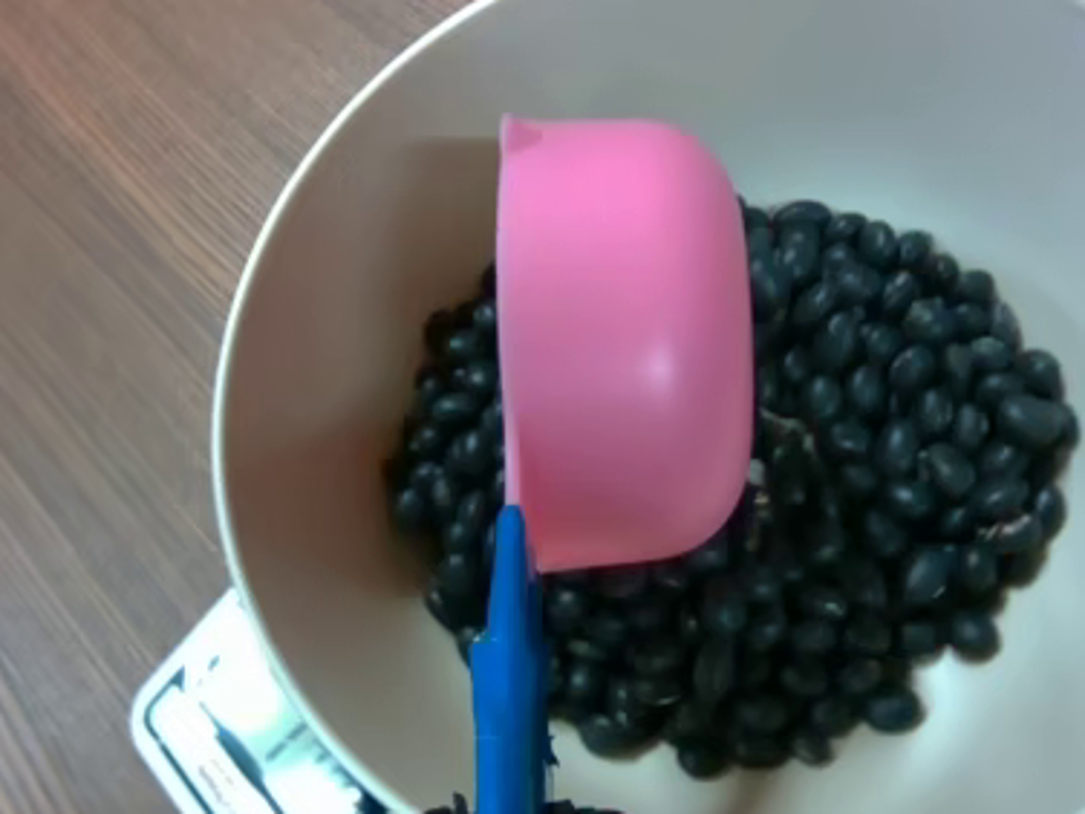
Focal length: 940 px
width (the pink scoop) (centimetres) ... 3
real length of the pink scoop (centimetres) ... 7
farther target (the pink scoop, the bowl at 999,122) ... bowl
